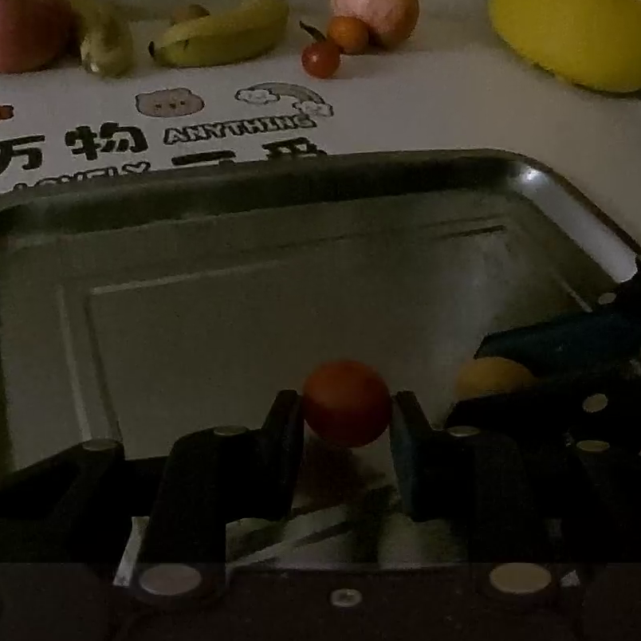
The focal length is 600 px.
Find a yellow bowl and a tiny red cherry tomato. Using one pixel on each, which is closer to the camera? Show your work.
Yellow bowl: at (603, 40), depth ~ 42.0 cm
Tiny red cherry tomato: at (346, 396), depth ~ 15.6 cm
Comparison: 15.6 < 42.0
Answer: tiny red cherry tomato
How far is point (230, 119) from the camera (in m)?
0.32
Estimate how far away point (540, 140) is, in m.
0.38
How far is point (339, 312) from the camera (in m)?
0.23
